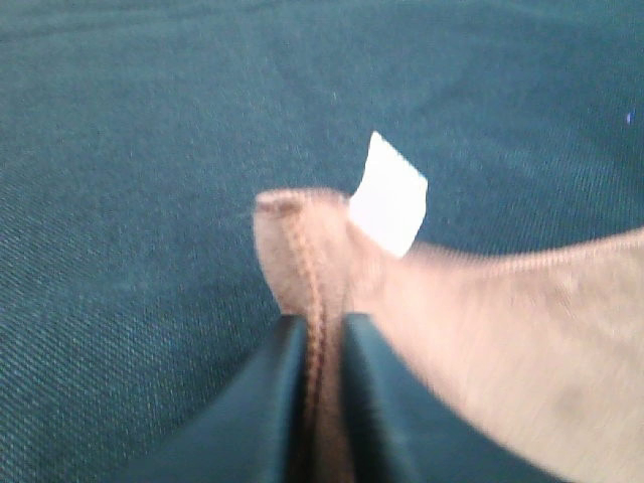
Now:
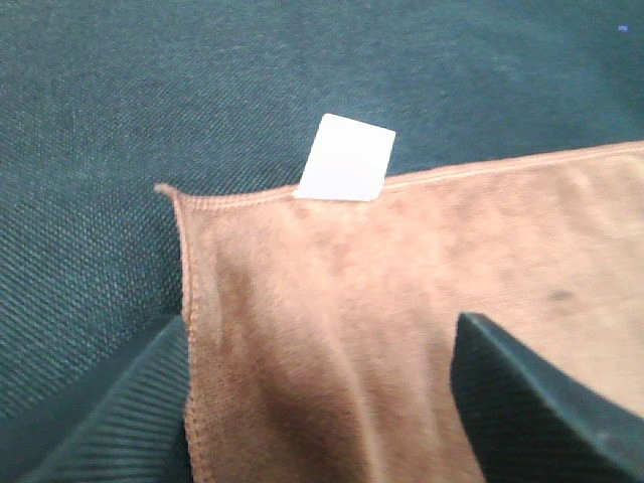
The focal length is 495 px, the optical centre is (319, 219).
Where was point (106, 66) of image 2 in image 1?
[148, 183]
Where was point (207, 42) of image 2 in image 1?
[239, 155]
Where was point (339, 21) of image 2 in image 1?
[358, 129]
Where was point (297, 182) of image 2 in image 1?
moved
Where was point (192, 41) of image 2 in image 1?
[225, 155]
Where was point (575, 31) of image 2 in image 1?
[582, 125]
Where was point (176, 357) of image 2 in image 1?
on the gripper
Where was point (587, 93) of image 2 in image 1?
[600, 183]
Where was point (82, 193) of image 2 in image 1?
[125, 304]
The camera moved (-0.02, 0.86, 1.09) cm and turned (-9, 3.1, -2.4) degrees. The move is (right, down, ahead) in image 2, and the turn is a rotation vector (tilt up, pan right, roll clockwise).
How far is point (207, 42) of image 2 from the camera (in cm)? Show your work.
In image 1: (239, 155)
Lens distortion: small
Corrected for the turn = (239, 155) rotated by (9, -3.1, 2.4) degrees = (213, 68)
Shift in y = 68 - 42 = 26 px
Pixels from centre = 68 - 219 = -151 px
Depth = (focal length * move down - pixels from centre * move ahead) / shift = (495 * 0.86 - (-151) * 1.09) / 26 = (425.7 - (-164.59)) / 26 = 590.29 / 26 = 22.7 cm
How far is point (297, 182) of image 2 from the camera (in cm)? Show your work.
In image 1: it moved, so can't triangulate
Depth by eye ≈ 19.4 cm
